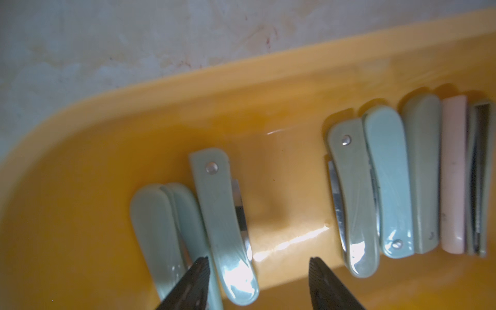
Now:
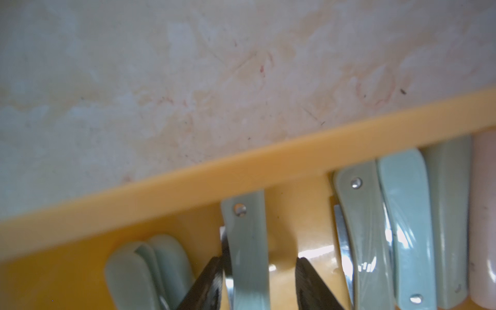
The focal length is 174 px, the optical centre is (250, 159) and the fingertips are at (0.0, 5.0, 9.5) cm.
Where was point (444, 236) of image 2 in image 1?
[419, 189]
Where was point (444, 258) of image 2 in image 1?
[419, 208]
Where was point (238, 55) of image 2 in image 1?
[248, 28]
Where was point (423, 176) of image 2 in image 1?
[401, 134]
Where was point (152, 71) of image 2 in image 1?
[173, 38]
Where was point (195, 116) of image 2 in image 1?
[210, 76]
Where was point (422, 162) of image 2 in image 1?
[400, 123]
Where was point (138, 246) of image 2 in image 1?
[158, 187]
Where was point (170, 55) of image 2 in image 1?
[189, 24]
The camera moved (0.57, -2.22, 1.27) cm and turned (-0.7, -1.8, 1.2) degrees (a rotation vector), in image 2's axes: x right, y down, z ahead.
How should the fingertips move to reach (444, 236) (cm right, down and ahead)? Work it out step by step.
In image 1: (419, 189)
Lens distortion: small
With the camera's turn undone = (419, 189) rotated by (0.7, 1.8, -1.2) degrees = (430, 184)
Parallax in y = 184 - 236 = -52 px
Pixels from centre = 184 - 159 = 25 px
Depth = (focal length * move down - pixels from centre * move ahead) / parallax = (174 * (-2.22) - 25 * 1.27) / (-52) = (-386.28 - 31.75) / (-52) = -418.03 / (-52) = 8.0 cm
Right of the camera: about 9.0 cm
Down from the camera: about 3.4 cm
Offset = (right, down, depth) - fingertips = (9.0, 3.4, 8.0) - (0.0, 5.0, 9.5) = (9.0, -1.6, -1.5) cm
Is that point where the fingertips would close? no
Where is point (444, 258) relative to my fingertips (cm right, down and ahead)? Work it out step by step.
In image 1: (419, 208)
Lens distortion: small
With the camera's turn undone = (419, 208) rotated by (0.7, 1.8, -1.2) degrees = (430, 204)
Parallax in y = 204 - 258 = -54 px
Pixels from centre = 204 - 159 = 45 px
Depth = (focal length * move down - pixels from centre * move ahead) / parallax = (174 * (-2.22) - 45 * 1.27) / (-54) = (-386.28 - 57.15) / (-54) = -443.43 / (-54) = 8.2 cm
Right of the camera: about 9.2 cm
Down from the camera: about 4.4 cm
Offset = (right, down, depth) - fingertips = (9.2, 4.4, 8.2) - (0.0, 5.0, 9.5) = (9.2, -0.6, -1.3) cm
Is that point where the fingertips would close? no
